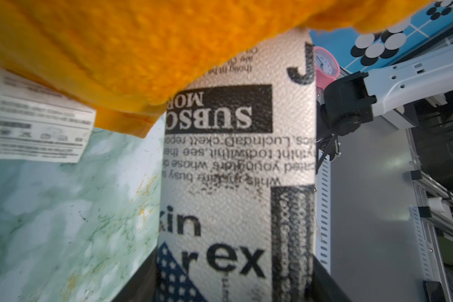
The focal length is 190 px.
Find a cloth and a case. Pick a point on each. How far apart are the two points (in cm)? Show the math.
Cloth: pixel (125, 42), depth: about 4.8 cm
Case: pixel (238, 164), depth: about 6.6 cm
Gap in the image plane: about 4.4 cm
Depth gap = 6.6 - 4.8 = 1.8 cm
Straight-line distance = sqrt(gap in the image plane^2 + depth gap^2) = sqrt(4.4^2 + 1.8^2) = 4.8 cm
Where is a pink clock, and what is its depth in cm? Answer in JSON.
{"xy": [326, 63], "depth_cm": 54.1}
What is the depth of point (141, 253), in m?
0.235
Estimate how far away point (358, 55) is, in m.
0.601
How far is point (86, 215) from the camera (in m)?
0.223
